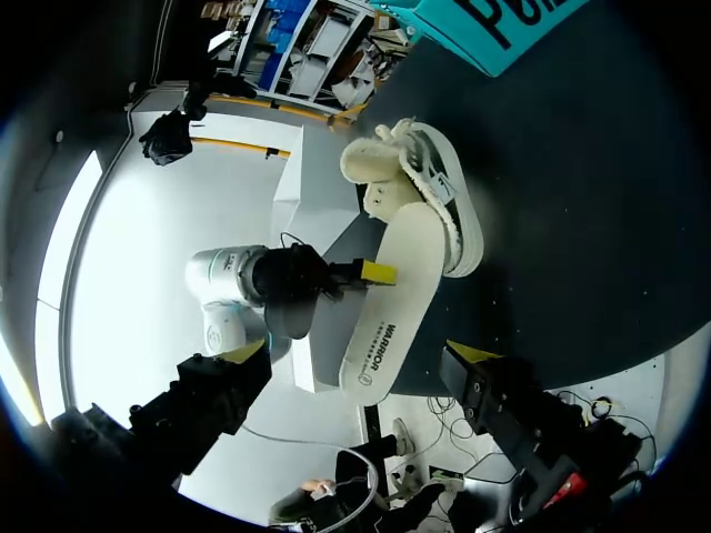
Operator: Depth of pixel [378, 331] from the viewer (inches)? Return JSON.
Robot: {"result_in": 9.3}
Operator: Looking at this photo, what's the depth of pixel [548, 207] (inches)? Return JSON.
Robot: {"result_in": 6.9}
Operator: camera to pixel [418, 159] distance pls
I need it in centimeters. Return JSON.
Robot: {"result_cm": 25.2}
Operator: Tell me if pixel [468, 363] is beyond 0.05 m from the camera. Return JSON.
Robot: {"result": true}
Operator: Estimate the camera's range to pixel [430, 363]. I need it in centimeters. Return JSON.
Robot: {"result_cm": 30.1}
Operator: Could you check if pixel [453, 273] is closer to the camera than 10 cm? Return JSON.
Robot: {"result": false}
